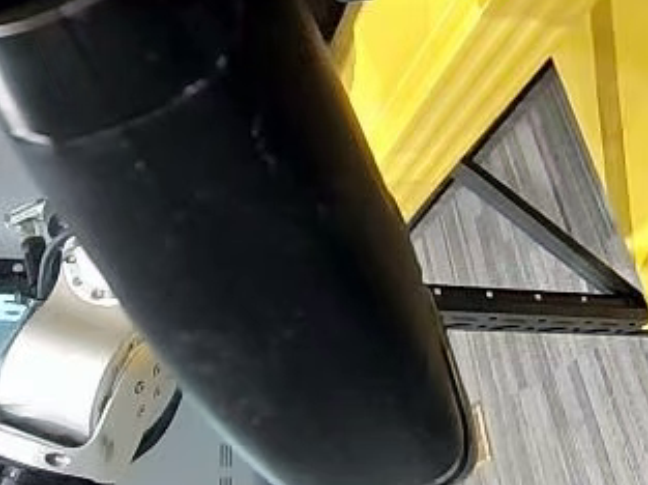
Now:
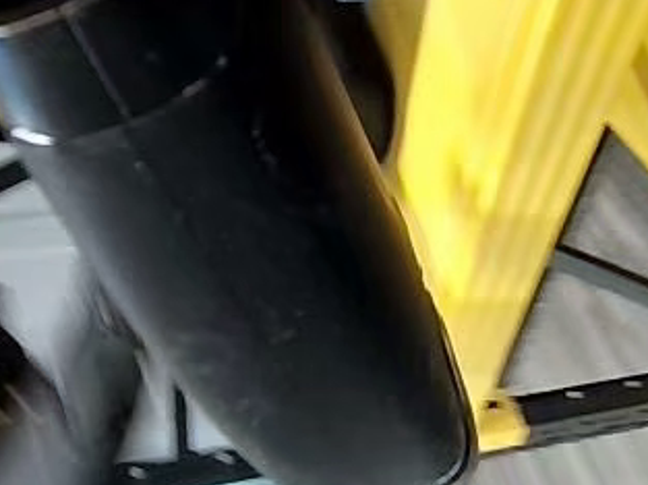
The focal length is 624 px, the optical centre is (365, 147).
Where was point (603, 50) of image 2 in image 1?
out of view
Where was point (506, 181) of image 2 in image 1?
[435, 91]
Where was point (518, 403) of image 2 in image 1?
hidden
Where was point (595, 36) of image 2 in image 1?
out of view
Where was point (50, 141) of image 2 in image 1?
on the gripper
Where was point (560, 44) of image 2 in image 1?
out of view
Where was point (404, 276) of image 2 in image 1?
on the gripper
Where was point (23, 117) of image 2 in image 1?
on the gripper
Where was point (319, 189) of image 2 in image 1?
on the gripper
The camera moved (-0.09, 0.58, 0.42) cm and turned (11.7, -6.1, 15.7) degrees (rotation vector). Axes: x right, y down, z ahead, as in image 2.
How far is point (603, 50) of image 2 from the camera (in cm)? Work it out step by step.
In image 1: out of view, so can't triangulate
Depth by eye ≈ 27.5 cm
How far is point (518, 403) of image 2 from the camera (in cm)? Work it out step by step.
In image 1: hidden, so can't triangulate
Depth by eye ≈ 49.3 cm
